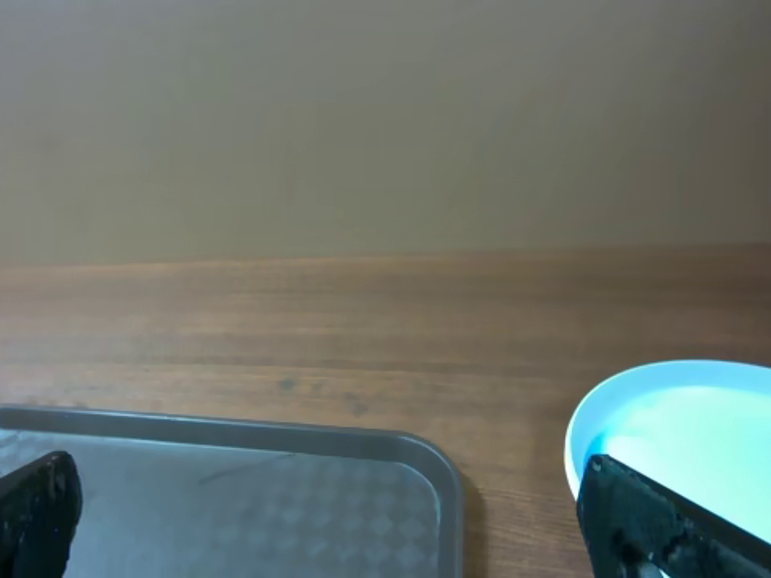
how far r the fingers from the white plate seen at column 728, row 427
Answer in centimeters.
around 33.4 centimeters
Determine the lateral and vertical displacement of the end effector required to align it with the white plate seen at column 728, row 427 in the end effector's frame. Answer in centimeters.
right: 24.3 centimeters; down: 13.8 centimeters
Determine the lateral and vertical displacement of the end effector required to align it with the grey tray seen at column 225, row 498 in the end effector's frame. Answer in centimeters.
left: 6.6 centimeters; down: 18.4 centimeters
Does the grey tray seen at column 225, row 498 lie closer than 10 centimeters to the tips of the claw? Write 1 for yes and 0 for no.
0
